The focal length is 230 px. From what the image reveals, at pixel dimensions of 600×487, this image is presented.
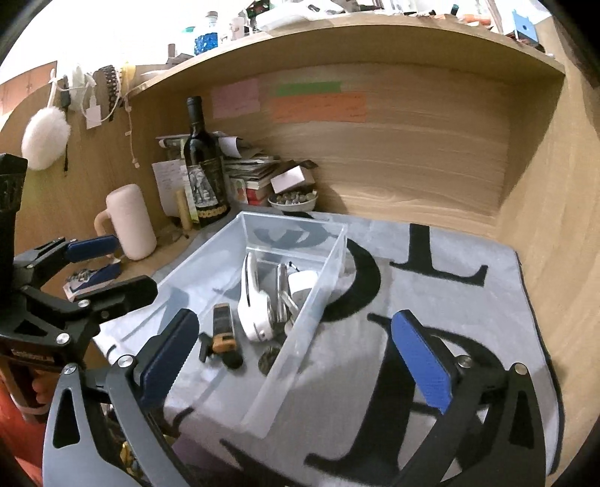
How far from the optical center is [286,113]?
1.491 ft

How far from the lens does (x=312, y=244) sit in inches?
12.75

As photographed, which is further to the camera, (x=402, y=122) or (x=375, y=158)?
(x=375, y=158)

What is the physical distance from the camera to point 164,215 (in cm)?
53.0

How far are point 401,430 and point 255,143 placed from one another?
595mm

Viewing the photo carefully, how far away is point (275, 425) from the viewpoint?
156 mm

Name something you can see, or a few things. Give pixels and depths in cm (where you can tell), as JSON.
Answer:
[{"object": "clear plastic bin", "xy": [330, 270]}, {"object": "coin-like disc", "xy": [270, 358]}, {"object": "pink mug", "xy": [129, 221], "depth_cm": 36.9}, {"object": "white can opener", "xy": [253, 304], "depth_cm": 23.1}, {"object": "brown-and-yellow lighter", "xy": [223, 326], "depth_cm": 22.9}, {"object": "small bowl", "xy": [294, 200], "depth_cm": 45.6}]

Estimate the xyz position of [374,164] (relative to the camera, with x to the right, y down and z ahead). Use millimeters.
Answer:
(168, -176, 440)

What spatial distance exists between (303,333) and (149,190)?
50.3 centimetres

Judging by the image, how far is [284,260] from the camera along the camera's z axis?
35.0 centimetres

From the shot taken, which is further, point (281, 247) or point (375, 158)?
point (375, 158)

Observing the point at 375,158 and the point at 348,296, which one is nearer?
the point at 348,296

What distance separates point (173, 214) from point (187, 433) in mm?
514

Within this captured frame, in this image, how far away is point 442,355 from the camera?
2.59 inches

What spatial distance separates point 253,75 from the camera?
1.387 ft

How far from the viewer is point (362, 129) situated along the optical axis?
0.41 m

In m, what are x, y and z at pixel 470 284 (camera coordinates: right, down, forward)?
(0.263, 0.053, 0.269)

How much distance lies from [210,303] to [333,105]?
432mm
